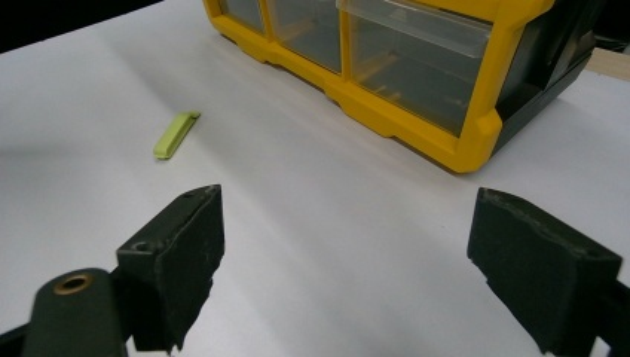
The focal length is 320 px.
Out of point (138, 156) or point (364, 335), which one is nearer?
point (364, 335)

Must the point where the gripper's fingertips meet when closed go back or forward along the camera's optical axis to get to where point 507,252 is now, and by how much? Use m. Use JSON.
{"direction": "back", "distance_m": 0.032}

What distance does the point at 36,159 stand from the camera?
0.303 meters

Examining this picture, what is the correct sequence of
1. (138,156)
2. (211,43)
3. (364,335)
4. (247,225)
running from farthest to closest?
1. (211,43)
2. (138,156)
3. (247,225)
4. (364,335)

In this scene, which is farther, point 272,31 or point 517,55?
point 272,31

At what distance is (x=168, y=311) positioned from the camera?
0.065 m

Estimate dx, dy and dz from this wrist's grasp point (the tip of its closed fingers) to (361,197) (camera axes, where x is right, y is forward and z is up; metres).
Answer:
(0.025, 0.119, -0.007)

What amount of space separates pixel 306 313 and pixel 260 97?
226mm

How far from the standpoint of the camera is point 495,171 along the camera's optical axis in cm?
23.4

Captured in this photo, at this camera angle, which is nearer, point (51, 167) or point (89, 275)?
point (89, 275)

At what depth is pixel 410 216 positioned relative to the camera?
0.710 feet

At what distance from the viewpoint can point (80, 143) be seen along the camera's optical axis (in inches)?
12.35

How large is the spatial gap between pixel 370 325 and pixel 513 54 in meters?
0.164

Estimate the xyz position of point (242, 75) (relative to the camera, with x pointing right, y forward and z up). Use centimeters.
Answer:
(-8.2, 36.8, 11.8)

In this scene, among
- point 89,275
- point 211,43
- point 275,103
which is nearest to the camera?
point 89,275

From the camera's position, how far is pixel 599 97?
0.277 m

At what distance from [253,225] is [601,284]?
191 millimetres

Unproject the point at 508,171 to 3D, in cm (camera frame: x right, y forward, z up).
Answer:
(14.1, 23.3, 0.5)

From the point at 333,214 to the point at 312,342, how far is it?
83 millimetres

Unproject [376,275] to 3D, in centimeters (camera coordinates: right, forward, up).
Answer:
(3.7, 19.1, -5.8)

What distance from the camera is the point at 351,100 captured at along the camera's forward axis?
11.00 inches

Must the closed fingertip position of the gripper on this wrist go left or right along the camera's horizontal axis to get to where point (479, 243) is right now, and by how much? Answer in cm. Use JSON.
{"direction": "right", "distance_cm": 3.8}

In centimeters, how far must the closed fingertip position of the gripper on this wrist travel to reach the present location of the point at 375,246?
10.3

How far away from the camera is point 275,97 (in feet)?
1.082

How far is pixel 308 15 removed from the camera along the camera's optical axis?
28.9cm

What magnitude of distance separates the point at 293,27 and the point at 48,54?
15.50 inches

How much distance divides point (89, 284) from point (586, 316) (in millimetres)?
96
